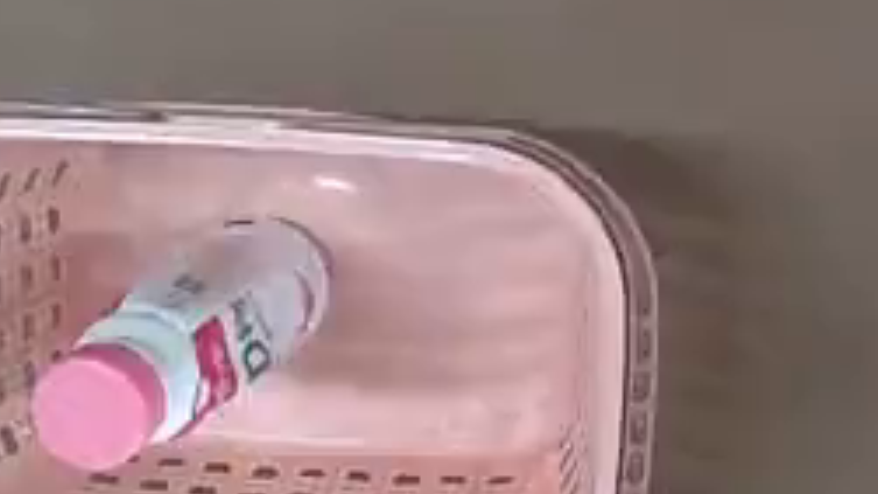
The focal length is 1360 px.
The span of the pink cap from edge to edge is 42 millimetres.
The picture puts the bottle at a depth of 520 millimetres.
